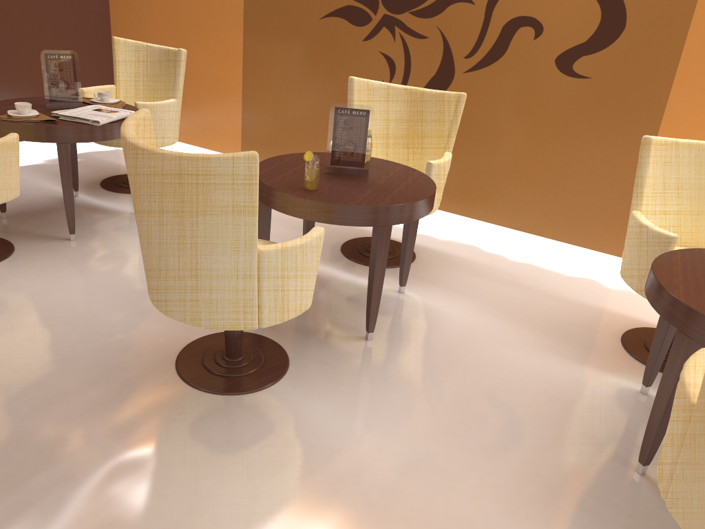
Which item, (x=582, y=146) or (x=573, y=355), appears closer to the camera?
(x=573, y=355)

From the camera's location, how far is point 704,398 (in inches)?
55.1

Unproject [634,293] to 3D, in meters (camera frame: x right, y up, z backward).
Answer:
(1.68, -0.17, -3.65)

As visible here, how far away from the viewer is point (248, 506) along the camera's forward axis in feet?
6.25

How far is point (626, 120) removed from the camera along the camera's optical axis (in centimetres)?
363

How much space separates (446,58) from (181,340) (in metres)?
2.57

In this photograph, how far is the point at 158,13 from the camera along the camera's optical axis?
5172 millimetres

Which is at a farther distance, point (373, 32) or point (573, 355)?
point (373, 32)

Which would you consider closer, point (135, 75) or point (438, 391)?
point (438, 391)

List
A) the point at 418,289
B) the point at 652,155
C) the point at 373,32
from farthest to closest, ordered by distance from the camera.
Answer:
the point at 373,32
the point at 418,289
the point at 652,155

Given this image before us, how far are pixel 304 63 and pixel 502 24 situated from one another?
152 cm

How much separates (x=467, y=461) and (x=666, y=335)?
1.04 m

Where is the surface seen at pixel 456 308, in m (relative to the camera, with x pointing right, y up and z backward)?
(0.55, -0.23, -3.26)

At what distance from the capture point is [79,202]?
13.7 feet

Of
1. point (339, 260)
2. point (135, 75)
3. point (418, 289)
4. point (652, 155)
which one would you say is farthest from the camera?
point (135, 75)

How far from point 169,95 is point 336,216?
2622 millimetres

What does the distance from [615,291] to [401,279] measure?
4.45 ft

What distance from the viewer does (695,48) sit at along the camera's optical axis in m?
3.35

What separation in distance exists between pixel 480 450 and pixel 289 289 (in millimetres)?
916

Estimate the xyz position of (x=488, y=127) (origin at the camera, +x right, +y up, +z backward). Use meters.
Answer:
(0.90, 0.91, -4.06)

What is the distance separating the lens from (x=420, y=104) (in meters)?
3.77

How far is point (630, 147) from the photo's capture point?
367 centimetres

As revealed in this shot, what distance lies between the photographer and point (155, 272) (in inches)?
85.1
